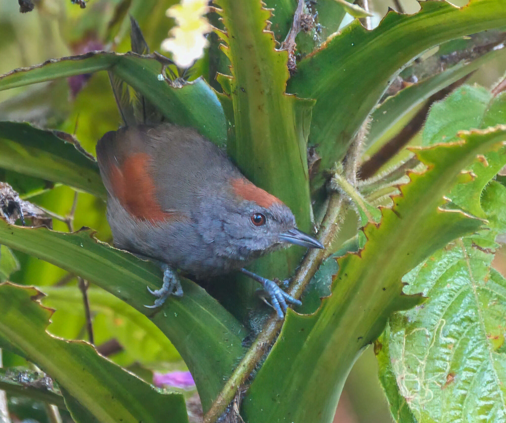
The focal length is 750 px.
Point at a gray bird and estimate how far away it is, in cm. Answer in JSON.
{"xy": [190, 208], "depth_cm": 23.9}
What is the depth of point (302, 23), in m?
0.20
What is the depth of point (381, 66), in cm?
18.7
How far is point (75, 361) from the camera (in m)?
0.18
